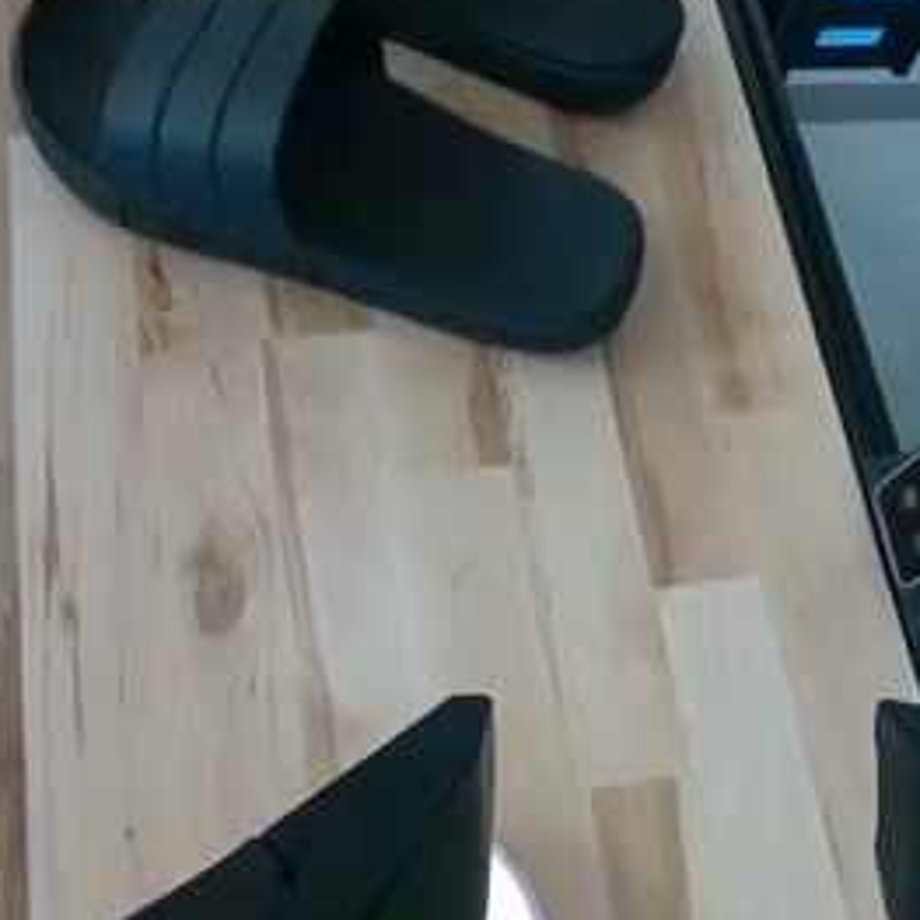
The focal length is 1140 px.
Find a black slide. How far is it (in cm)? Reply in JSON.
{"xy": [222, 124], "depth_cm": 40.0}
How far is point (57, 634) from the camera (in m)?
0.384
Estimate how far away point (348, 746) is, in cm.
38.8
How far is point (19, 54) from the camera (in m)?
0.436
